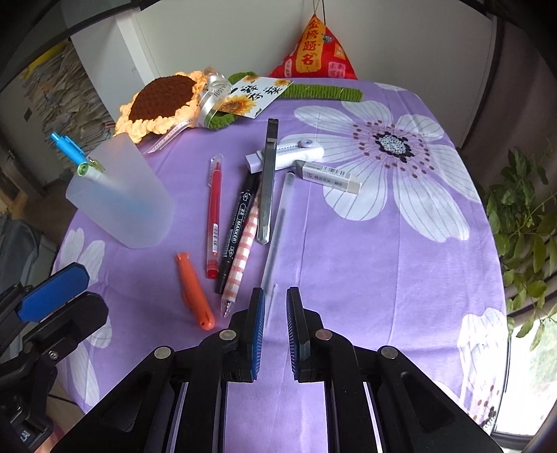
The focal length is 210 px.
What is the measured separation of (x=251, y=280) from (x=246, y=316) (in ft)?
0.212

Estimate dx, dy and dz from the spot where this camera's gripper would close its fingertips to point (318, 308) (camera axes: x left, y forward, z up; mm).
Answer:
(-28, 13, -12)

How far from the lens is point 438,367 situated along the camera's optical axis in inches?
4.05

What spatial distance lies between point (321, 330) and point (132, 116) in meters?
0.388

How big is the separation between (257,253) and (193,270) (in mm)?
55

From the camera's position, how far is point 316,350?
0.074 m

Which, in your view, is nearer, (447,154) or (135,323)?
(135,323)

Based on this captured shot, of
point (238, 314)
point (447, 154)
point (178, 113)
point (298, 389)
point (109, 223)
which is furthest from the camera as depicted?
point (178, 113)

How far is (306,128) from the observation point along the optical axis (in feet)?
0.789

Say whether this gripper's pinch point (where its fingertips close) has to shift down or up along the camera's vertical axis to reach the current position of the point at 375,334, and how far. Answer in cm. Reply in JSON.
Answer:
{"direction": "down", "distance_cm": 2.9}

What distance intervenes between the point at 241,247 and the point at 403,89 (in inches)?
16.80

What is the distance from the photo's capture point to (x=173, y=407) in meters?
0.049

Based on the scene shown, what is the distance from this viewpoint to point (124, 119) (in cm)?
26.7

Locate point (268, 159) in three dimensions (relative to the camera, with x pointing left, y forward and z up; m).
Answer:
(0.007, 0.183, 0.071)

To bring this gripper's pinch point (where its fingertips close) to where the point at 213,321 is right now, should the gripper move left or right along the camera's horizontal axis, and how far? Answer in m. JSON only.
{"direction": "left", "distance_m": 0.046}

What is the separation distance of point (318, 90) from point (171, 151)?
23.1 cm

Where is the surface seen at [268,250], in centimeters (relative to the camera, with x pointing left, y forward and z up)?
(0.6, 16.9, -0.9)

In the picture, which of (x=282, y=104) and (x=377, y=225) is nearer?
(x=377, y=225)

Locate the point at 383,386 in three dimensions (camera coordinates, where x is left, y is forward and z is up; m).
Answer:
(-0.035, 0.052, -0.049)

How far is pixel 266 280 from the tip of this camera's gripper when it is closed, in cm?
3.0

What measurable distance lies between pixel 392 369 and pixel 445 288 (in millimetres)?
123

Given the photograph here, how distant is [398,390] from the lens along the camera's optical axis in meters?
0.046

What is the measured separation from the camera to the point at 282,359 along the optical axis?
12.9 cm

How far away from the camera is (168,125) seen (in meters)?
0.246

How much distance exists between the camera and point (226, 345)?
0.236ft

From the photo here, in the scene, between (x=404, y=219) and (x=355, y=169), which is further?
(x=355, y=169)

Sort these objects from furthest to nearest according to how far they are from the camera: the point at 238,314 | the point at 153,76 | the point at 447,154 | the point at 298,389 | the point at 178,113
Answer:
the point at 153,76, the point at 178,113, the point at 447,154, the point at 298,389, the point at 238,314
